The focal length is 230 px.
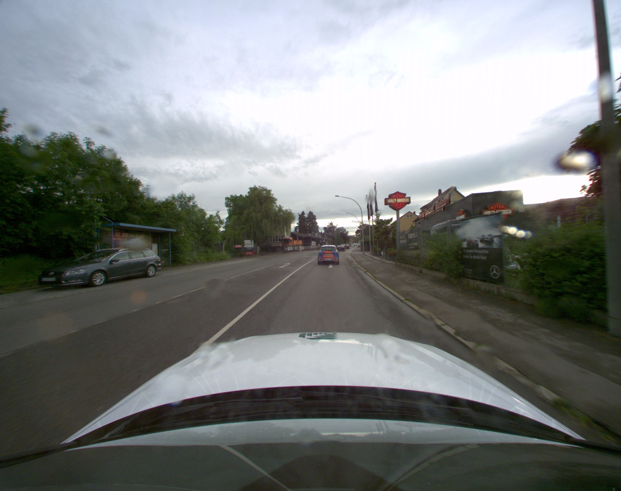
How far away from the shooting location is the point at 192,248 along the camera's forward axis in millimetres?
25202

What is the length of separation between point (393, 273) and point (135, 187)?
58.7 ft

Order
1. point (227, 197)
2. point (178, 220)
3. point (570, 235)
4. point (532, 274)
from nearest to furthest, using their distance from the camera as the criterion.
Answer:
point (570, 235) → point (532, 274) → point (178, 220) → point (227, 197)

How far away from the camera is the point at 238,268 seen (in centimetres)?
1519

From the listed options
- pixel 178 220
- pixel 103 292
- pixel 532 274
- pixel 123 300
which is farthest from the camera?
pixel 178 220

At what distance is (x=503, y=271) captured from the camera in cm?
565

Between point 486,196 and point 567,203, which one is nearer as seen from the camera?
point 567,203

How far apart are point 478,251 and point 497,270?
86 centimetres

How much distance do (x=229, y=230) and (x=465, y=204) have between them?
3869 cm

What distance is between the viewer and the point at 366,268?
13.5 m

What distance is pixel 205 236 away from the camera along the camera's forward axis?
91.3 ft

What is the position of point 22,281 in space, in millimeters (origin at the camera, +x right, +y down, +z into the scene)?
(-12344, 1538, 9814)

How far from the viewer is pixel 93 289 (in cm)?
813

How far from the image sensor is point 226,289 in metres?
7.88

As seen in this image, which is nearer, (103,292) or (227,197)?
(103,292)

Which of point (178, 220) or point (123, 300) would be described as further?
point (178, 220)

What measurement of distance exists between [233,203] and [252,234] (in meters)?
8.57

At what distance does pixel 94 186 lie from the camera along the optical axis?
1359 centimetres

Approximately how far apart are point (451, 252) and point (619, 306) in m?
4.10

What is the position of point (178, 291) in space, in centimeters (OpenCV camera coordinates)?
(-448, 154, 761)

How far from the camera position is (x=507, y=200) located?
15.3m

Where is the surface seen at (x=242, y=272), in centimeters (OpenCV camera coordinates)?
(-405, 155, 1304)

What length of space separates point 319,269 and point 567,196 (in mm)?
10799
